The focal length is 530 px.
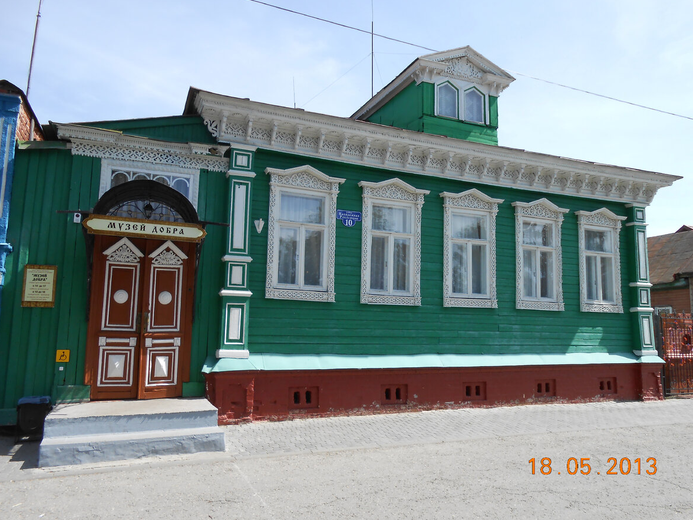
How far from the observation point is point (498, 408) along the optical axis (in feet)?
33.3

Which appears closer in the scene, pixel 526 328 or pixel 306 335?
pixel 306 335

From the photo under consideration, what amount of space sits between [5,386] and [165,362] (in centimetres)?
208

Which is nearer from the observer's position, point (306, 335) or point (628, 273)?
point (306, 335)

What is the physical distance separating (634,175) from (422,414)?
7.33m

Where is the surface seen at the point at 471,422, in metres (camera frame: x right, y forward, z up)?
(2.08, 8.86, -2.71)

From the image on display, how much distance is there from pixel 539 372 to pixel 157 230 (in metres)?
7.78

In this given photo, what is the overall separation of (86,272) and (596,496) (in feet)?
23.0

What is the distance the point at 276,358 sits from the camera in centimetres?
861

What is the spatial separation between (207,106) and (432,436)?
614 cm

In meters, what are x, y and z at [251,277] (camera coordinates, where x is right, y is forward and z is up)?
(-1.55, 8.70, -0.29)

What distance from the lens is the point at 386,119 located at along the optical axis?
13.2 m

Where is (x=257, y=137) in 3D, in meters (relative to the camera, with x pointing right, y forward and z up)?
(-1.50, 8.92, 2.07)

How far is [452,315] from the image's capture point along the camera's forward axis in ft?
33.4

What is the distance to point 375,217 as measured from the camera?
9850 mm

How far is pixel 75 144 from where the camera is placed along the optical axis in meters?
7.78

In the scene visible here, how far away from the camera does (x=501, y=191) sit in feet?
36.0

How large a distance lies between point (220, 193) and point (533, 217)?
6.50 meters

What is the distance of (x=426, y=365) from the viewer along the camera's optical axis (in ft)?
31.3

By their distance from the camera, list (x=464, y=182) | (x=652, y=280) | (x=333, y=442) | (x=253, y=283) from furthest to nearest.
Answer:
(x=652, y=280)
(x=464, y=182)
(x=253, y=283)
(x=333, y=442)

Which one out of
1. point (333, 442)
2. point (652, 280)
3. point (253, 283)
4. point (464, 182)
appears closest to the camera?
point (333, 442)

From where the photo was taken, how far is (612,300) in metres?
11.9

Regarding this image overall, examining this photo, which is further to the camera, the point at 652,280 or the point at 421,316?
the point at 652,280
